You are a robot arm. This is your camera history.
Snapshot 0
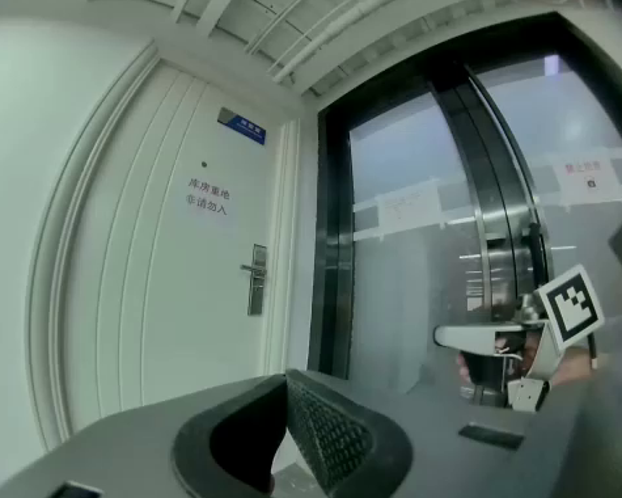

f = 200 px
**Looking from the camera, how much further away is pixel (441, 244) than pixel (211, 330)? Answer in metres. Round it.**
The depth of pixel (441, 244) minus the depth of pixel (211, 330) comes out to 0.20 m.

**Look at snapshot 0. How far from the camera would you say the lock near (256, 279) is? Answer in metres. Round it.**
Measured from the camera, the lock near (256, 279) is 0.90 m away.

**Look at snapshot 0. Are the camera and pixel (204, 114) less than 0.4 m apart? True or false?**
False.

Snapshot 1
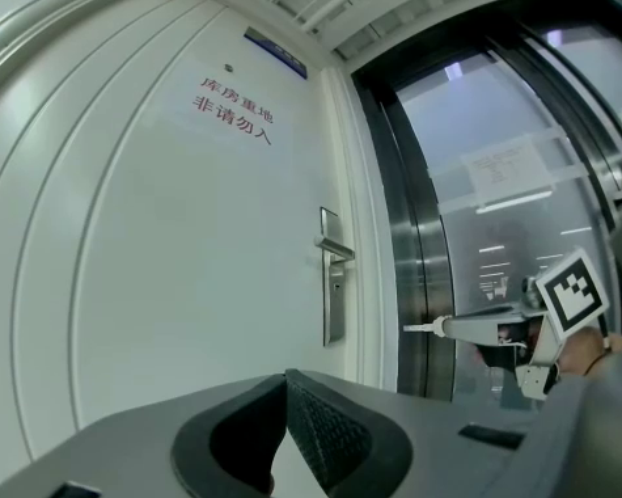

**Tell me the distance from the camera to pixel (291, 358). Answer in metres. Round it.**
The distance between the camera and pixel (291, 358) comes out to 0.33 m.

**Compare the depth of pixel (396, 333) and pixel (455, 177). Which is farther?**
Seen from the camera, of pixel (396, 333) and pixel (455, 177) the further one is pixel (455, 177).

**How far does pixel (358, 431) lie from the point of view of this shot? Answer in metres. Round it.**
As far as I can tell, pixel (358, 431) is 0.05 m from the camera.

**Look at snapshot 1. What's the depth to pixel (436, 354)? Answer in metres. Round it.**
The camera is separated from pixel (436, 354) by 0.65 m.

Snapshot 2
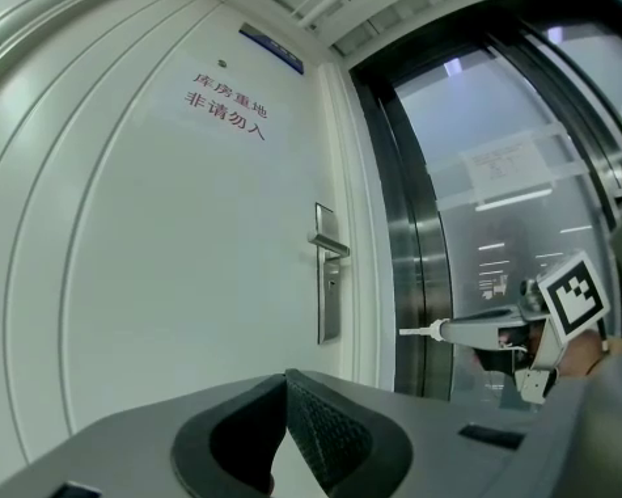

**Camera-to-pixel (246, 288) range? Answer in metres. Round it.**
Pixel (246, 288) lies at roughly 0.31 m from the camera.

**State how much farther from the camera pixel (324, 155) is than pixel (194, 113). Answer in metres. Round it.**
The camera's distance to pixel (324, 155) is greater than its distance to pixel (194, 113) by 0.30 m.

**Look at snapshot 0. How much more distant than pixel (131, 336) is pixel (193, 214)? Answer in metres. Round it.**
The extra depth of pixel (193, 214) over pixel (131, 336) is 0.27 m.

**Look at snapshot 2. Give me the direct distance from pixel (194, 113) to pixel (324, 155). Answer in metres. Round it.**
The segment joining pixel (194, 113) and pixel (324, 155) has a length of 0.40 m.

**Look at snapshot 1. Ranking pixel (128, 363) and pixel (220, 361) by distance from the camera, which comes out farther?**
Between pixel (128, 363) and pixel (220, 361), the greater distance from the camera belongs to pixel (220, 361).

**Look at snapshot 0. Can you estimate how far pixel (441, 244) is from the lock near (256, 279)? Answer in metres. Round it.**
distance from the lock near (256, 279) to pixel (441, 244) is roughly 0.91 m

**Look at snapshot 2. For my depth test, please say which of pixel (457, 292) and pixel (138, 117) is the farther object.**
Between pixel (457, 292) and pixel (138, 117), the greater distance from the camera belongs to pixel (457, 292).

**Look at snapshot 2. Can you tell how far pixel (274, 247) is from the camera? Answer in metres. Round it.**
The scene depth at pixel (274, 247) is 0.38 m.

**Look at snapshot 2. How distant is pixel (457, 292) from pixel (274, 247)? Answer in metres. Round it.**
In the real scene, pixel (274, 247) and pixel (457, 292) are separated by 0.73 m, point to point.

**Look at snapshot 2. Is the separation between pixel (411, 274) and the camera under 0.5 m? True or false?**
False.

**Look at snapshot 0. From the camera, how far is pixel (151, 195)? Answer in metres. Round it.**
The z-distance from the camera to pixel (151, 195) is 0.61 m.

